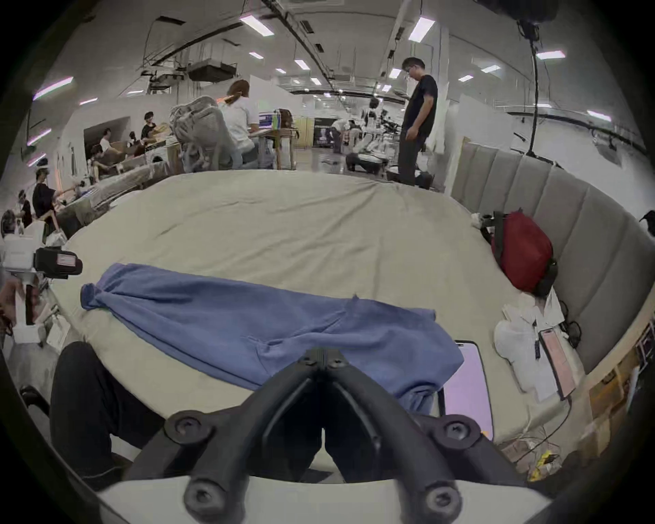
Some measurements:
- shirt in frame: yes
